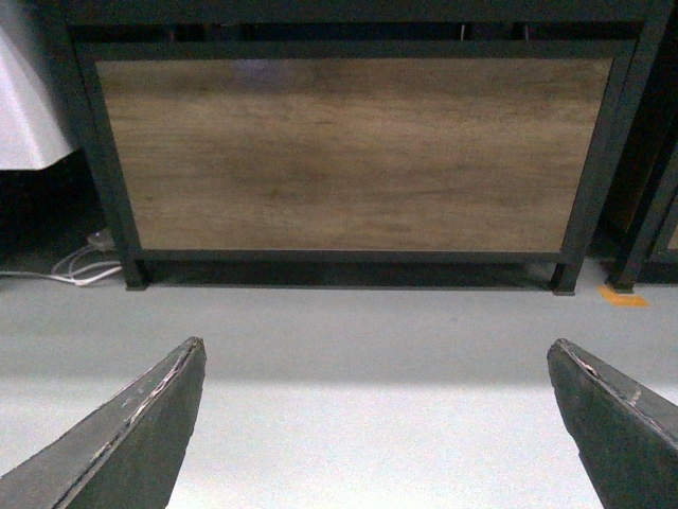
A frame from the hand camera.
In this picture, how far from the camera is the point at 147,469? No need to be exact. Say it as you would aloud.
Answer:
eight centimetres
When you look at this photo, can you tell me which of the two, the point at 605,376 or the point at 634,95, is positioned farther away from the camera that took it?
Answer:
the point at 634,95
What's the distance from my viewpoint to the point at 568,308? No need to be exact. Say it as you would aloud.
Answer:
ninety-five centimetres
